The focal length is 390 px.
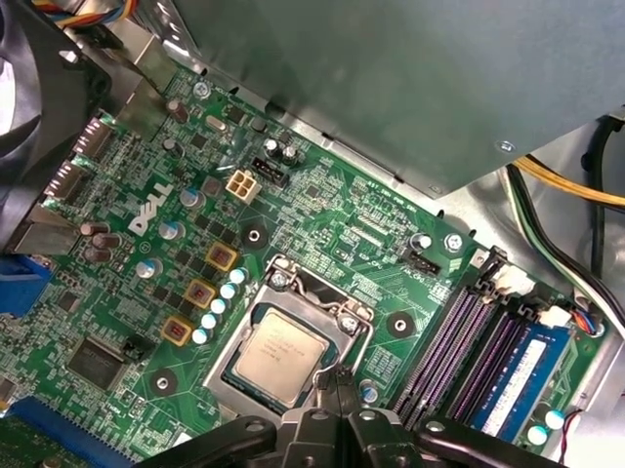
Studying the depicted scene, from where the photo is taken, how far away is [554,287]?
18.0 cm

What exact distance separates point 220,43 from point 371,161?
83 millimetres

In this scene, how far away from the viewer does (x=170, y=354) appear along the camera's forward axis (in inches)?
6.72

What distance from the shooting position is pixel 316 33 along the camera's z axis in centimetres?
11.0

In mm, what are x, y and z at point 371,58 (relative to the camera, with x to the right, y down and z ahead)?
(16, -50, 107)

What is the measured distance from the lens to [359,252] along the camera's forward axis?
174mm

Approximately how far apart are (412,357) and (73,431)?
0.492 ft

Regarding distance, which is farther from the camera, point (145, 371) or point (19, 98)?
point (145, 371)

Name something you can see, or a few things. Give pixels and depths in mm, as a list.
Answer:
- motherboard (371, 235): 175 mm
- blue memory module (523, 374): 149 mm
- cpu (281, 357): 165 mm

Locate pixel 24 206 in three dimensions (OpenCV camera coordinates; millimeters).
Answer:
(-91, -10, 121)

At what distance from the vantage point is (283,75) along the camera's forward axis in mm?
150

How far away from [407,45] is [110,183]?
5.68 inches

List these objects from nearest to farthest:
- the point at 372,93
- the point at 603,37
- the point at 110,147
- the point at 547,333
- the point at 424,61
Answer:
the point at 603,37, the point at 424,61, the point at 372,93, the point at 547,333, the point at 110,147

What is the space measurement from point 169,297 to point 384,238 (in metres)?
0.10

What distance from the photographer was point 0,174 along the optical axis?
4.76 inches

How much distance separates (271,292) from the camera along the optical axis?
169mm

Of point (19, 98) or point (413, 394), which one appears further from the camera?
point (413, 394)

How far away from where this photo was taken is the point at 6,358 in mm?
170
